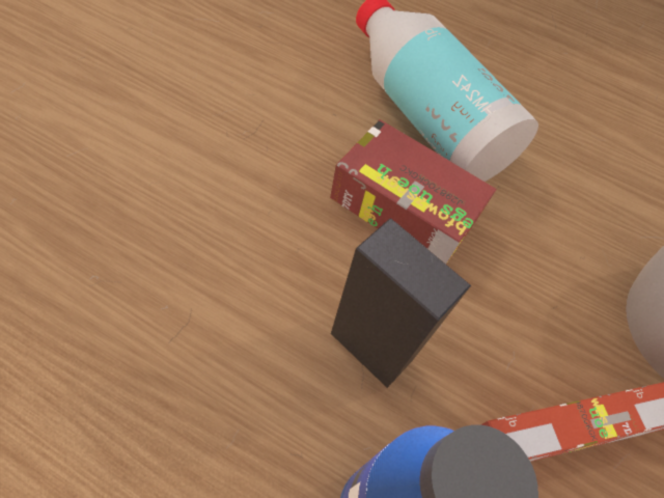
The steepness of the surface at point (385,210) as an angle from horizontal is 90°.
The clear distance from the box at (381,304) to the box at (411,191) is 59mm.
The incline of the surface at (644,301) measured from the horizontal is 83°.
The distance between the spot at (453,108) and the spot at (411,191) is 69mm.
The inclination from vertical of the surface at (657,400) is 90°.
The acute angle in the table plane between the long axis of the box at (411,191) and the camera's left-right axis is 36°.
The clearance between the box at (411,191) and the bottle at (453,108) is 5mm.
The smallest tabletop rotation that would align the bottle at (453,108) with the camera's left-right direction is 59°.
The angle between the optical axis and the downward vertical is 30°.
